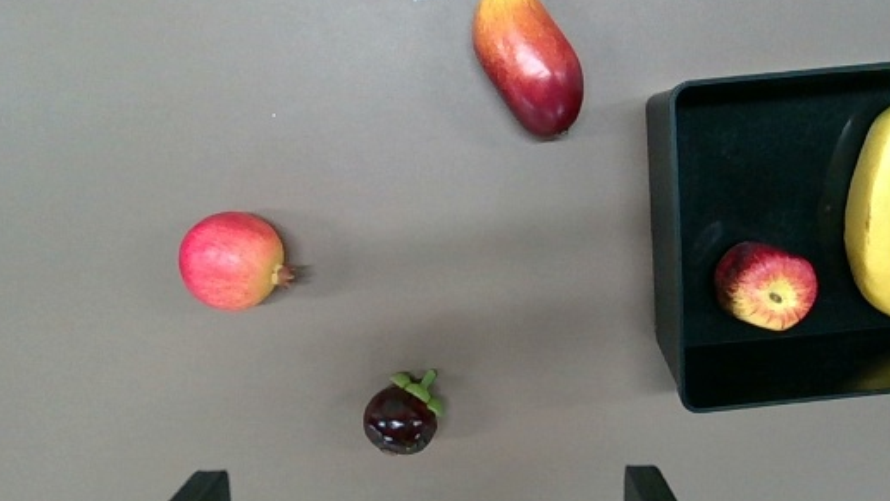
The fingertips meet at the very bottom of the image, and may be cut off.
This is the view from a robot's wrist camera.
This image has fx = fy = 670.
From this vantage point, how far off is the apple located at (765, 284)? Report lengths in centimeters.
Answer:
50.3 centimetres
The apple located at (765, 284) is to the right of the end effector, true?
Answer:
yep
